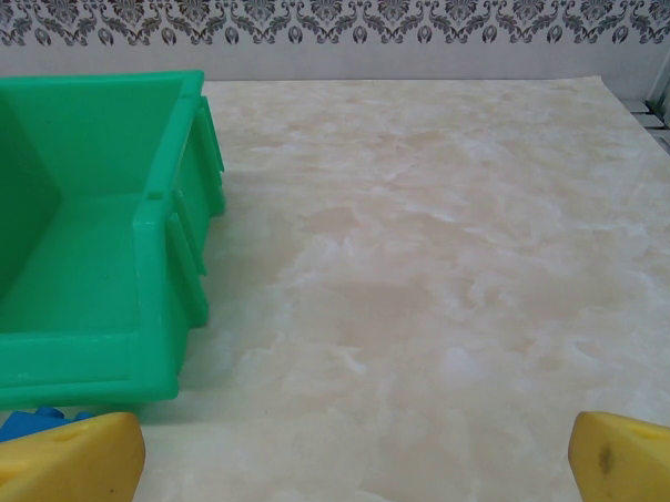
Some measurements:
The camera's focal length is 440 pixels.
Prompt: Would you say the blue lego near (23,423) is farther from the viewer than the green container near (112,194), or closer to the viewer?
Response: Closer

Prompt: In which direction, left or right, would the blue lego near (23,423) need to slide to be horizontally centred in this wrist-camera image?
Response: Right

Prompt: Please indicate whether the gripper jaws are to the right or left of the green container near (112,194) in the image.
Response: Right

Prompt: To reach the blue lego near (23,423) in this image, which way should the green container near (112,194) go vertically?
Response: Down

